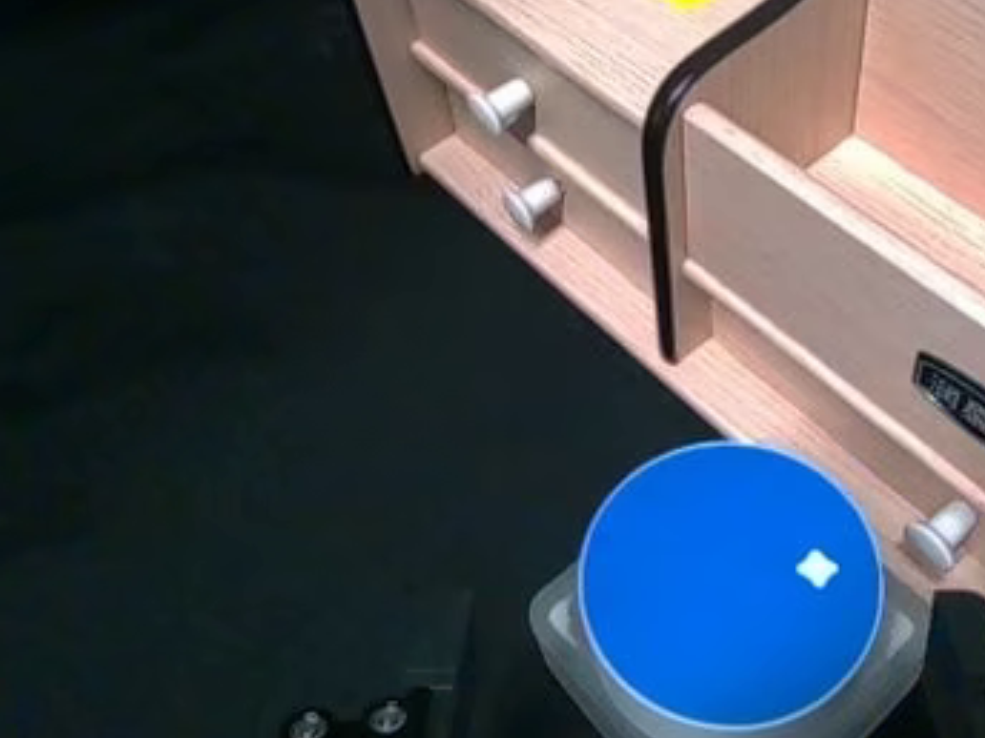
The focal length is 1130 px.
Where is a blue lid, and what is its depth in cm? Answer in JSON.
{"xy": [731, 564], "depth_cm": 19.9}
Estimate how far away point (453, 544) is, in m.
0.265
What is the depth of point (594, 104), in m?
0.250
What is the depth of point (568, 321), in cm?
30.3
